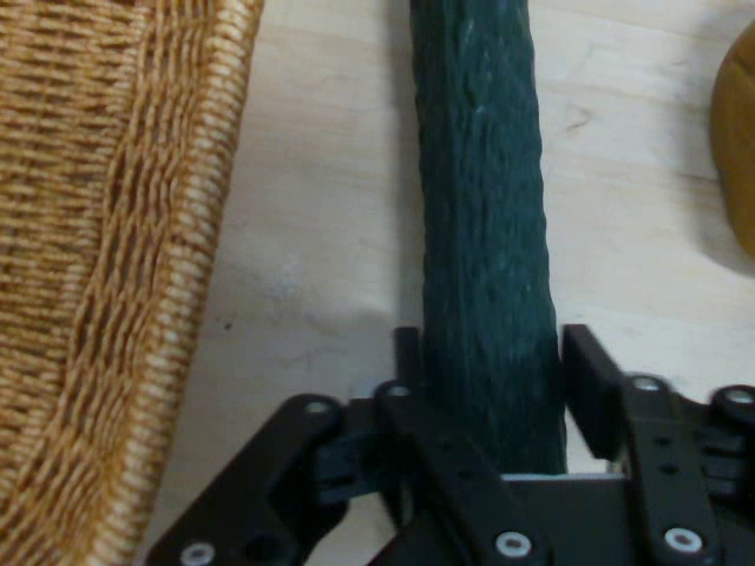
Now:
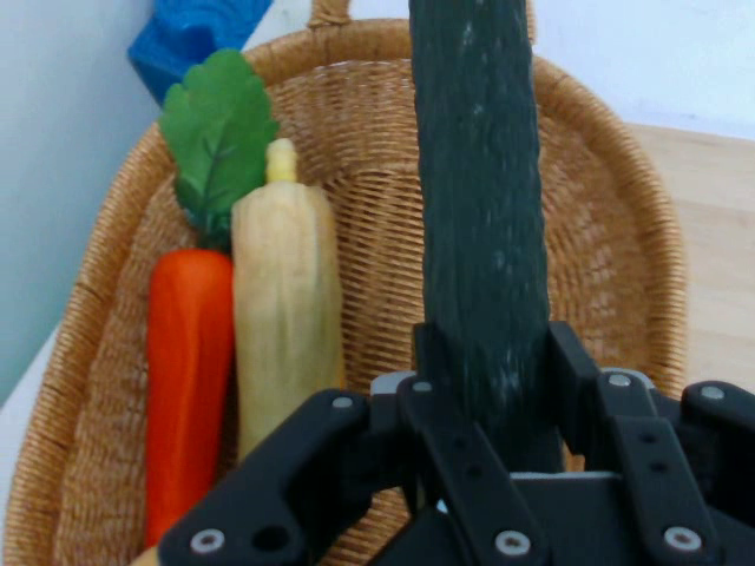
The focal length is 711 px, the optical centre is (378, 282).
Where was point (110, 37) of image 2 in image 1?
out of view
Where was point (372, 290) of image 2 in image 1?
out of view
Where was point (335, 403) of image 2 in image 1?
on the gripper
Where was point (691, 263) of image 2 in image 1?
out of view
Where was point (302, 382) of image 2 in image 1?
out of view
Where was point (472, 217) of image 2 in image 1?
moved
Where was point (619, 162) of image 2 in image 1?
out of view
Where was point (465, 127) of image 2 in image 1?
moved
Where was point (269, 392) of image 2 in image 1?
out of view
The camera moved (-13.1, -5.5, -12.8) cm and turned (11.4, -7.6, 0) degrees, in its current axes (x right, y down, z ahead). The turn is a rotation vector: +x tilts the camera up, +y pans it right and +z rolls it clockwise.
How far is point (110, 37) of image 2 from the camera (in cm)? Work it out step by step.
Match in image 1: out of view, so can't triangulate
Depth ≈ 58.2 cm
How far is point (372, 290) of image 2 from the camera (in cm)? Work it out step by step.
Match in image 1: out of view, so can't triangulate
Depth ≈ 38.3 cm
